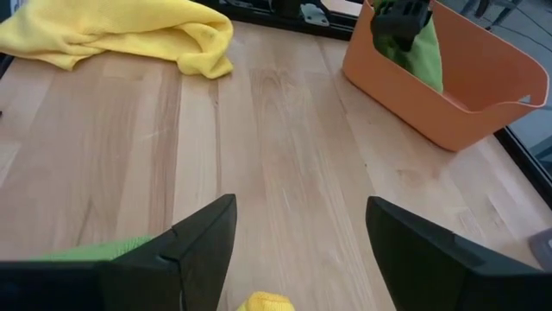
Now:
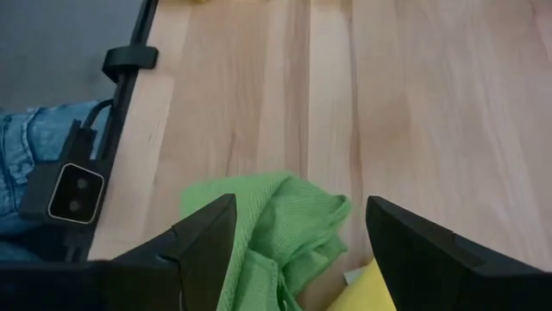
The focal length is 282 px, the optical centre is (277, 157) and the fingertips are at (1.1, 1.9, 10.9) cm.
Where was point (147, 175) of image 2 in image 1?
out of view
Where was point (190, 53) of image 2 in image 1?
[46, 118]
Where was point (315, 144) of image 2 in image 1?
[180, 206]
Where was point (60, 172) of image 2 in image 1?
out of view
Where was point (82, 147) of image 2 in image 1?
out of view
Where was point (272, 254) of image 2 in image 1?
out of view
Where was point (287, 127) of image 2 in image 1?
[153, 191]
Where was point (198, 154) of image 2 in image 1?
[41, 225]
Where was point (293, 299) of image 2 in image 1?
out of view
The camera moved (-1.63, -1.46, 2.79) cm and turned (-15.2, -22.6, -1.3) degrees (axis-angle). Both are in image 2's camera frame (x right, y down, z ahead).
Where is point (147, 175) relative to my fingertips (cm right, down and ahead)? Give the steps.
Match in image 1: out of view, so can't triangulate
Depth ≈ 25.6 cm
Right of the camera ≈ -12.0 cm
Down from the camera ≈ 1.7 cm
Offset = (right, down, depth) − fingertips = (-12.0, 1.7, 25.6) − (1.1, 1.9, 10.9) = (-13.1, -0.2, 14.7) cm
Is that point where the fingertips would close? no
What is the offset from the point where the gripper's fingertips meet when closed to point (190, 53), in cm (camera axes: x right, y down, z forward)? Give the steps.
Match in image 1: (46, 118)
Lens distortion: small
Corrected for the turn = (46, 118) rotated by (15.2, 22.6, 1.3) degrees = (185, 49)
Parallax in x = 185 − 190 = -5 px, too small to triangulate
Depth ≈ 30.2 cm
Right of the camera ≈ -9.5 cm
Down from the camera ≈ -11.2 cm
Offset = (right, down, depth) − fingertips = (-9.5, -11.2, 30.2) − (1.1, 1.9, 10.9) = (-10.6, -13.1, 19.3) cm
Is that point where the fingertips would close? no
